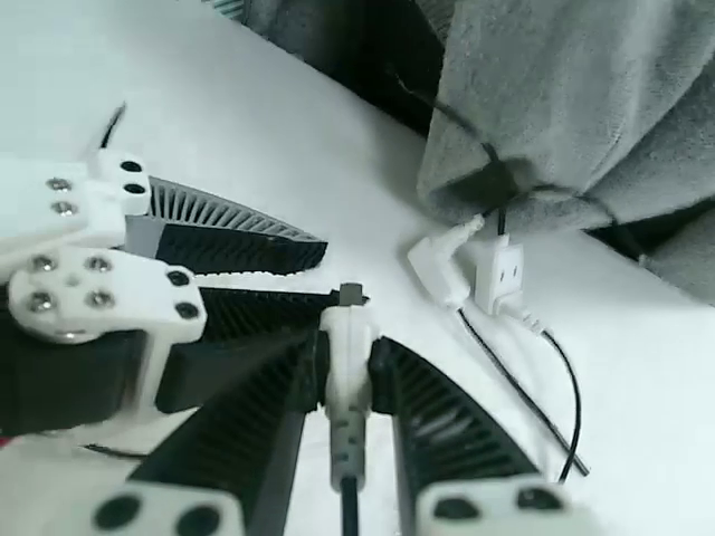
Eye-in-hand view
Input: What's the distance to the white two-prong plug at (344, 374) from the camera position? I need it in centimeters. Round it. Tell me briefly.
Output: 13 cm.
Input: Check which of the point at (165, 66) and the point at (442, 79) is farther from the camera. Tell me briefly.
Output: Probably the point at (165, 66).
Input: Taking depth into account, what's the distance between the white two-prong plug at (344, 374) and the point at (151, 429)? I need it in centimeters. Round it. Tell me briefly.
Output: About 19 cm, straight-line.
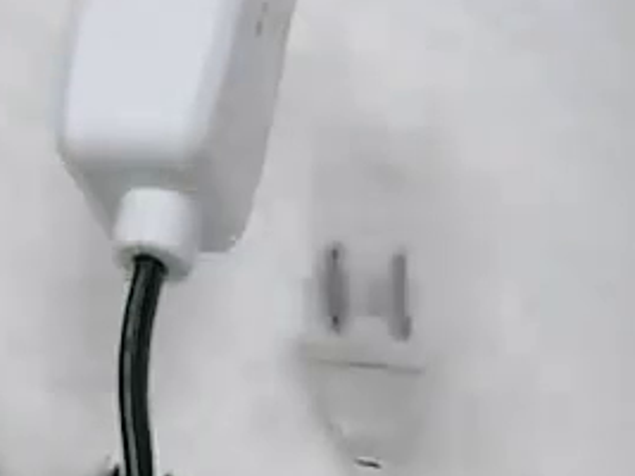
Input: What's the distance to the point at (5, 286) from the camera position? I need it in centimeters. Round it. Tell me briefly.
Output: 22 cm.
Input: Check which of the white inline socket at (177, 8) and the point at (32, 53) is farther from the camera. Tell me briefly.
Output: Probably the point at (32, 53).
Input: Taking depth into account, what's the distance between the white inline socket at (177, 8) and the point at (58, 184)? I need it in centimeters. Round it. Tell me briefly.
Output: About 8 cm, straight-line.
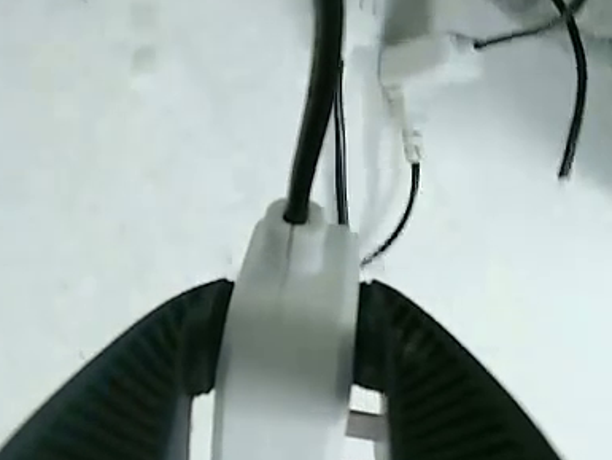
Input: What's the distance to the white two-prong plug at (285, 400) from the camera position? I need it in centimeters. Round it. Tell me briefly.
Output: 12 cm.
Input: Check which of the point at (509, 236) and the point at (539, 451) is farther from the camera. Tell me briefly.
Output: Probably the point at (509, 236).
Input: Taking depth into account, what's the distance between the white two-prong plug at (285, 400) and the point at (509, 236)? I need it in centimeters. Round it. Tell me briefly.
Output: About 36 cm, straight-line.
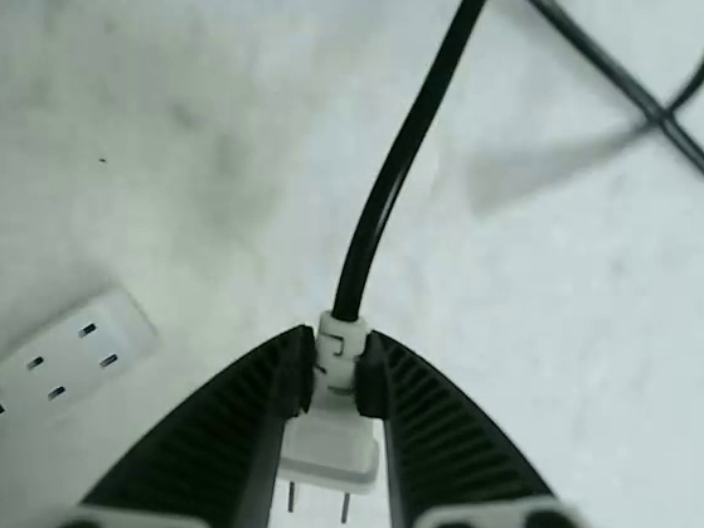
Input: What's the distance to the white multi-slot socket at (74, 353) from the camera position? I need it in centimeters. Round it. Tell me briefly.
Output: 21 cm.
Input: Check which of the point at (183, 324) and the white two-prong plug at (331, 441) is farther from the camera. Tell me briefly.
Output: Probably the point at (183, 324).
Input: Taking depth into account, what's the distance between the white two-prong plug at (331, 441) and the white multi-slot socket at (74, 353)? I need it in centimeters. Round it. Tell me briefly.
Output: About 12 cm, straight-line.
